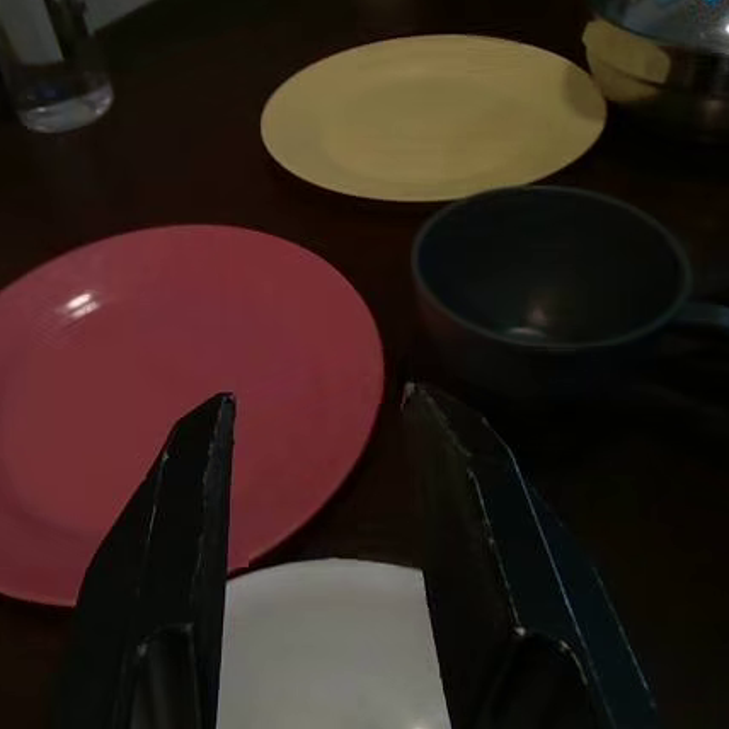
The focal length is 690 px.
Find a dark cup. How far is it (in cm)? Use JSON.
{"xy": [515, 309], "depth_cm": 28.9}
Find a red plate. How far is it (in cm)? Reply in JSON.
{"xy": [41, 414], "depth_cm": 29.5}
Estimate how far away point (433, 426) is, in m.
0.10
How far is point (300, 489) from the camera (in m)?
0.24
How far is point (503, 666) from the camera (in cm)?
6.6
